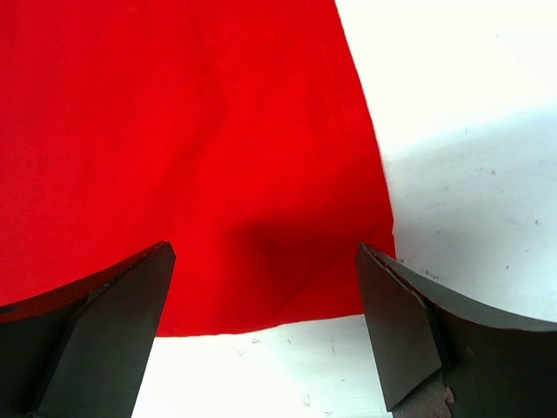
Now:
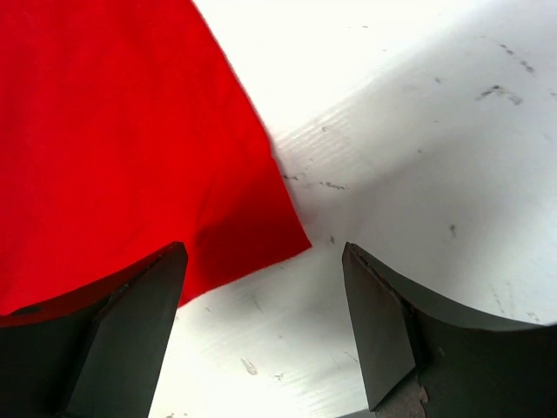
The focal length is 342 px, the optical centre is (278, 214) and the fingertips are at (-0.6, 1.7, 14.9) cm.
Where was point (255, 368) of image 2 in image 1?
[310, 401]
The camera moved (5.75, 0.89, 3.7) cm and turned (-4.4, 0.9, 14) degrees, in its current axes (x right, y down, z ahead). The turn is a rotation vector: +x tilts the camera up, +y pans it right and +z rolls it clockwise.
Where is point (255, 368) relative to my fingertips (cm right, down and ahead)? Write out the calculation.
Match in image 1: (310, 401)
Lens distortion: small
Without the rotation = (310, 401) rotated by (4.4, -0.9, -14) degrees = (343, 356)
Parallax in x = 343 − 255 = 88 px
Pixels from centre = 343 − 278 = 65 px
Depth = (focal length × move right − pixels from centre × move ahead) / parallax = (342 × 5.75 − 65 × 3.7) / 88 = (1966.5 − 240.5) / 88 = 1726 / 88 = 19.6 cm
Right of the camera = (x − centre x) × depth / focal length = (255 − 278) × 19.6 / 342 = -1.3 cm
Down from the camera = (y − centre y) × depth / focal length = (368 − 214) × 19.6 / 342 = 8.8 cm
Offset = (right, down, depth) − fingertips = (-1.3, 8.8, 19.6) − (-0.6, 1.7, 14.9) = (-0.7, 7.1, 4.7) cm
If I closed now, would that point be between the fingertips? no
